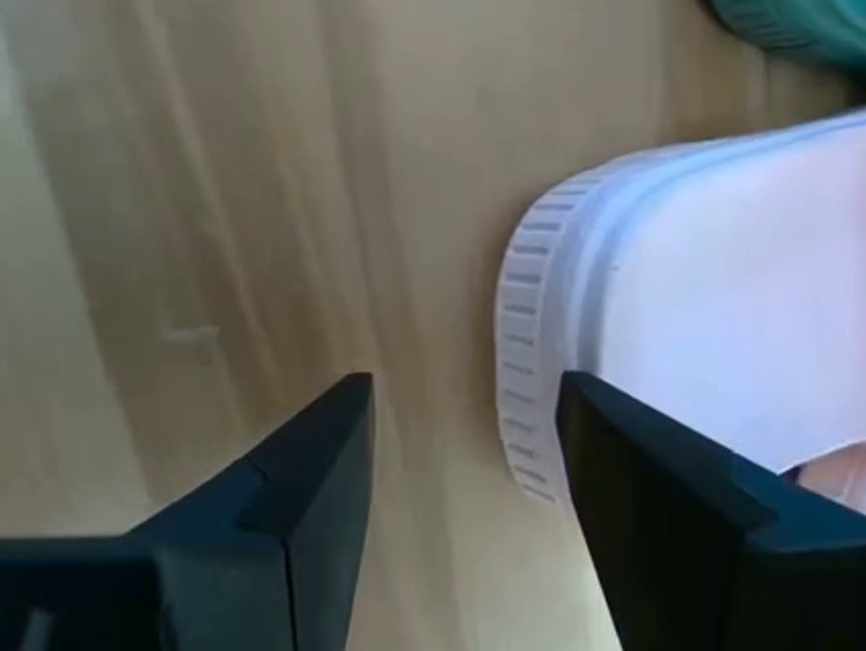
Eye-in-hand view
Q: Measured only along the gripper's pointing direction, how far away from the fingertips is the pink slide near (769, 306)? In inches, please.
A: about 1.2 in
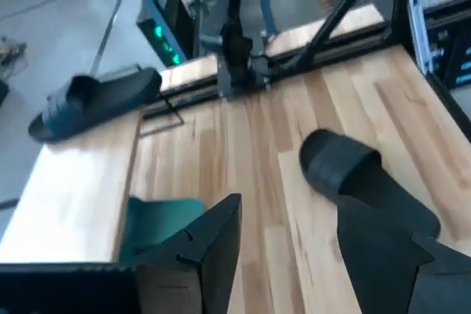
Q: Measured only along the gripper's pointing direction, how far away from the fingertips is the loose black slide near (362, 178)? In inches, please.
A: about 11.9 in
